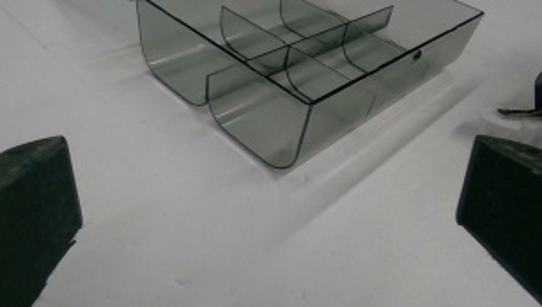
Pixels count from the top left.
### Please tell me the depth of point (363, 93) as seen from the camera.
Looking through the camera, point (363, 93) is about 18.4 cm away.

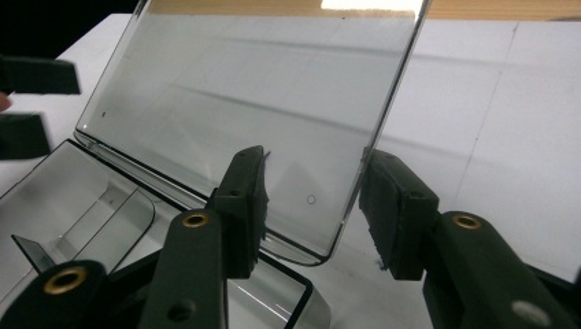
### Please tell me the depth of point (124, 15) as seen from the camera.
Looking through the camera, point (124, 15) is about 41.6 cm away.

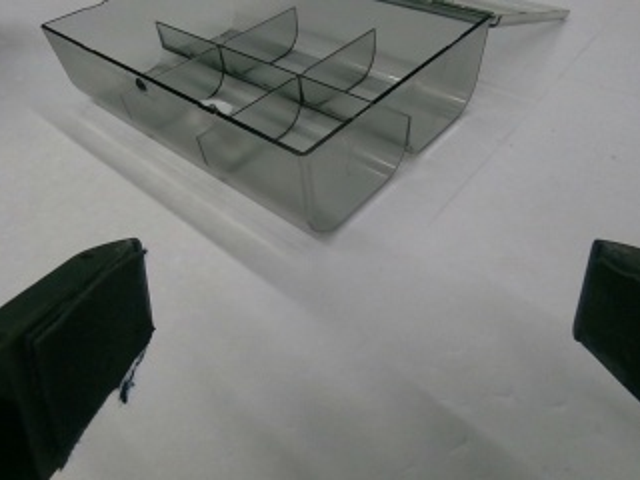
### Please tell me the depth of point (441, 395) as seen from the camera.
Looking through the camera, point (441, 395) is about 12.4 cm away.

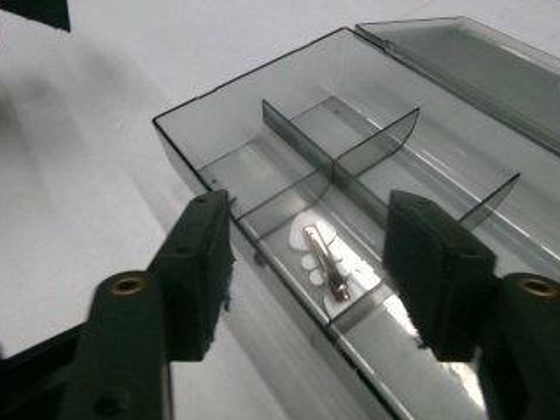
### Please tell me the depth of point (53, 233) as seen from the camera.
Looking through the camera, point (53, 233) is about 19.7 cm away.

